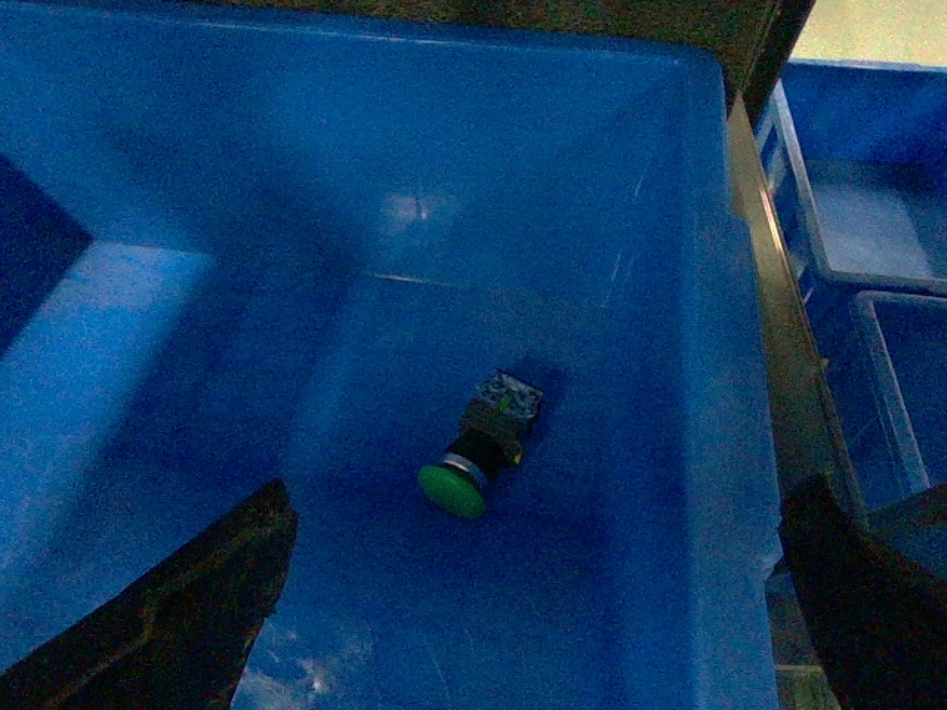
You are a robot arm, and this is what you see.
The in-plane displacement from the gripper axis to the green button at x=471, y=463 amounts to 0.017 meters left and 0.119 meters down.
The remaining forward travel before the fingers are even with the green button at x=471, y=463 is 0.153 meters.
